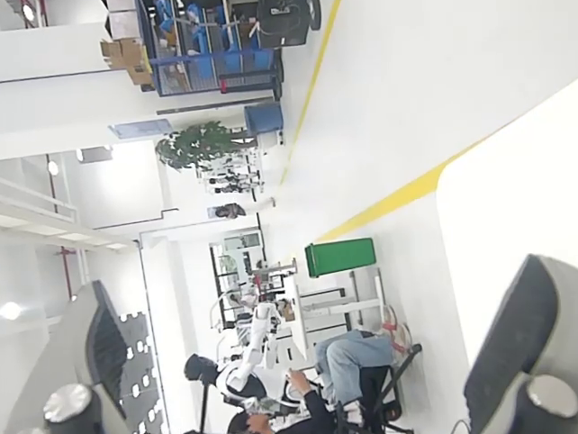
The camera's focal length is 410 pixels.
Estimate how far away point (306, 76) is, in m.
3.956
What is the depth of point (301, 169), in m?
4.867
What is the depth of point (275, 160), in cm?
615.2
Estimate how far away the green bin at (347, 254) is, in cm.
290.0
